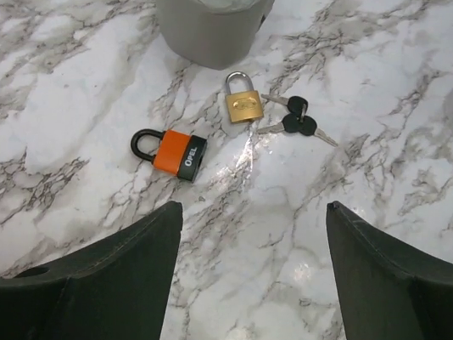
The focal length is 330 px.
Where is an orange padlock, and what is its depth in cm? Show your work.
Location: (179, 155)
Edges: (132, 137), (201, 161)
Span in the image = √((201 − 132)² + (161 − 137)²) = 73 px
Real span ≈ 7.5 cm
Distance = focal length × real span ÷ span in the image = 330 × 7.5 ÷ 73 = 33.9 cm
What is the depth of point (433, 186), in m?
0.401
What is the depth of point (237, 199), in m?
0.350
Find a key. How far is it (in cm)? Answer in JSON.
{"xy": [310, 128], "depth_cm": 37.6}
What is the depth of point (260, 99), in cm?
37.7
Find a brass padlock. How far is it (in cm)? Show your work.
Location: (243, 103)
Edges: (225, 100), (258, 92)
Span in the image = √((258 − 225)² + (100 − 92)²) = 34 px
Real span ≈ 3.6 cm
Distance = focal length × real span ÷ span in the image = 330 × 3.6 ÷ 34 = 34.9 cm
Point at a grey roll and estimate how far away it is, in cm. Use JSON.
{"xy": [213, 1], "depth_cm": 26.3}
